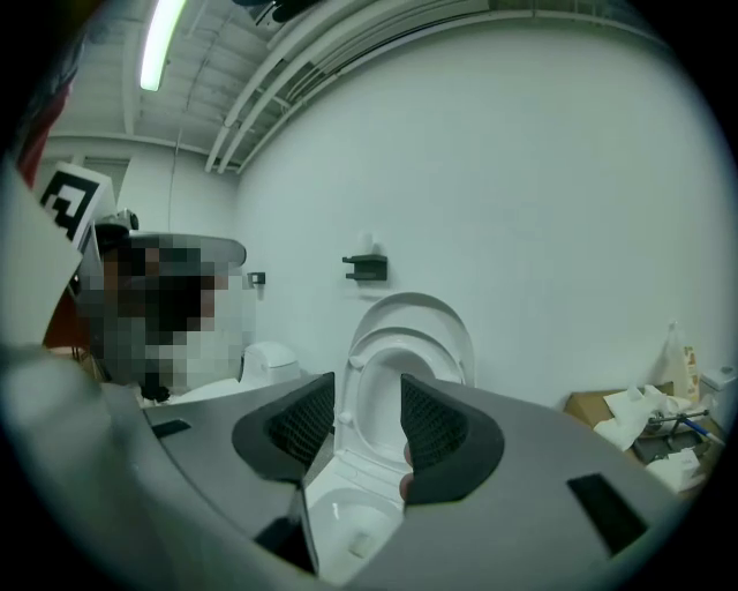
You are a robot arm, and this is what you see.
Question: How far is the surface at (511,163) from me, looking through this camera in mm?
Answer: approx. 410 millimetres

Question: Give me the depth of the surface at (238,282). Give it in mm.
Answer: approx. 1664 millimetres

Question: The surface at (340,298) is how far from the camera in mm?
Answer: approx. 830 millimetres

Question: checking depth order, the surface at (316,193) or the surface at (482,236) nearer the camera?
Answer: the surface at (482,236)

